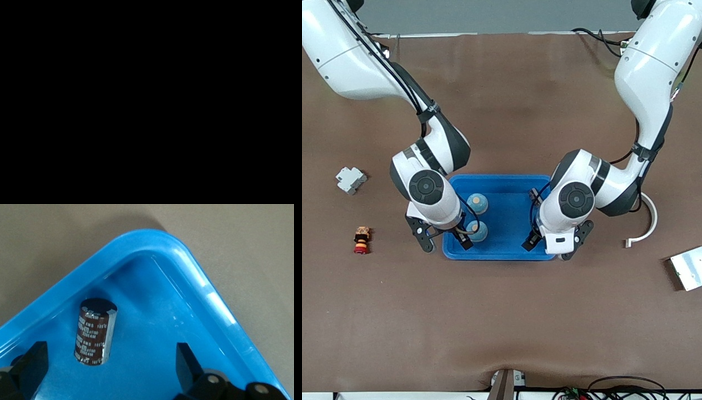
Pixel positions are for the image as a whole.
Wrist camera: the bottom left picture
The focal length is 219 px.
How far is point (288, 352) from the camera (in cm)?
20.3
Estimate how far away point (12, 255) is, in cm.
17.5
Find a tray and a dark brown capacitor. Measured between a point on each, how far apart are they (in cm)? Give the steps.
Tray: pixel (180, 255), depth ≈ 14.0 cm
Dark brown capacitor: pixel (95, 331), depth ≈ 16.1 cm
Difference across the image ≈ 7.9 cm
Depth difference = 16.1 - 14.0 = 2.1 cm
Straight-line distance = √(difference across the image² + depth difference²) = √(7.9² + 2.1²) = 8.2 cm
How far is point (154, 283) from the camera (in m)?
0.18
